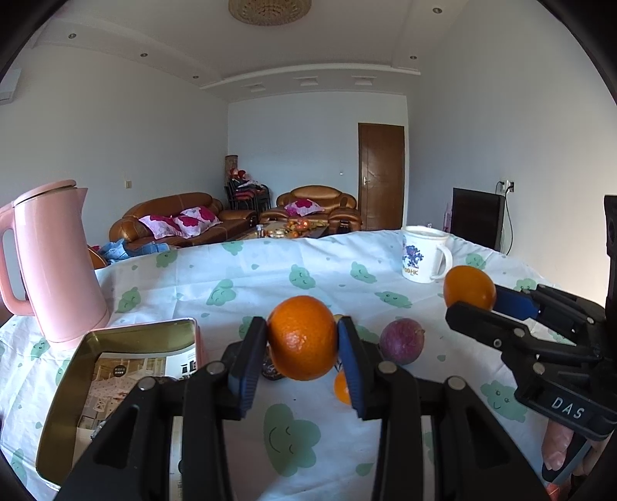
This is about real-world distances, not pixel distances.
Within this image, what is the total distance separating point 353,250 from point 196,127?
13.295 feet

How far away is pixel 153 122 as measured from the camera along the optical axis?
231.4 centimetres

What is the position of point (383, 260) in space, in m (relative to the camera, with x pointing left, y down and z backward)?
(-0.175, -0.006, -0.484)

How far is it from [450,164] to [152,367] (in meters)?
3.175

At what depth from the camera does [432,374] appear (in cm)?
20.0

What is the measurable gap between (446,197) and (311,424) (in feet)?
10.387

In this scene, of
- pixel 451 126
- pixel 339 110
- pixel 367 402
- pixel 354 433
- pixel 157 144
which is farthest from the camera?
pixel 339 110

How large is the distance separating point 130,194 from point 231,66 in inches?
97.38

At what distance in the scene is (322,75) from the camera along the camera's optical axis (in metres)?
2.988

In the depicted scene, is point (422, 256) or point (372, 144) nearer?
point (422, 256)

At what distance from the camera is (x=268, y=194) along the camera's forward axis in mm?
4293

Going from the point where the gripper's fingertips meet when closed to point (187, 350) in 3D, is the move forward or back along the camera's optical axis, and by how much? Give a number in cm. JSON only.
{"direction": "forward", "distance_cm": 10.4}

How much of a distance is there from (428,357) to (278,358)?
20.2 centimetres

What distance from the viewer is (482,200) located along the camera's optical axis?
4.154 feet

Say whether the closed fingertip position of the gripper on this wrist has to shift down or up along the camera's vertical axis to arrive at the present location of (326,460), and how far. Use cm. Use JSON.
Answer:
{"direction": "down", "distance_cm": 11.0}

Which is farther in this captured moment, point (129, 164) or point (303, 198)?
point (303, 198)

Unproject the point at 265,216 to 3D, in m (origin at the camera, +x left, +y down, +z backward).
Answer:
(0.546, -0.717, -3.509)

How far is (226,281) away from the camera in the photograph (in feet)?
1.308

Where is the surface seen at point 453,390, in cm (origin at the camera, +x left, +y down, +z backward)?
(-5.2, 4.3, -5.9)

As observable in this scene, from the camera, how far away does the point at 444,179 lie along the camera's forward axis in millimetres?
2538

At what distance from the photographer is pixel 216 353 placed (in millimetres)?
243

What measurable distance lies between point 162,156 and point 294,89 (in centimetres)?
269.6

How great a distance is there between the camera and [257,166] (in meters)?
4.310

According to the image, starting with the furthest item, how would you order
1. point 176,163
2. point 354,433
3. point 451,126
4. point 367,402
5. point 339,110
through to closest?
point 339,110 > point 176,163 > point 451,126 > point 354,433 > point 367,402

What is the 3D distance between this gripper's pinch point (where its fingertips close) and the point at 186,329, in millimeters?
166

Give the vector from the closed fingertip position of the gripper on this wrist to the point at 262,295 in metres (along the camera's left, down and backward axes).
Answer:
(0.064, 0.016, -0.247)

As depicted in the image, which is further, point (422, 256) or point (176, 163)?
point (176, 163)
